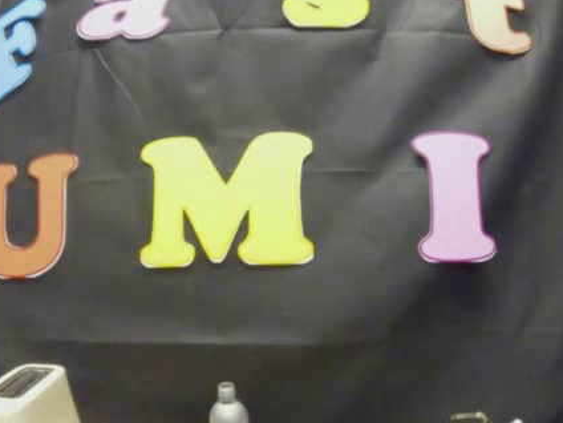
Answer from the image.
[request] Taking depth into account, what's the distance between pixel (x=546, y=71) and pixel (x=225, y=150) (cm)? Round it.
[reply] 79 cm
[request] Tell me how far into the scene pixel (x=351, y=252) sits, measured from the camera. Measure in cm. Round it.
[reply] 85 cm
[request] From this vantage point, how far off is pixel (x=546, y=71) (cm)? Round it.
[reply] 84 cm
[request] How far is pixel (x=465, y=182) from me, looking through this camera (cm)? Round it.
[reply] 84 cm
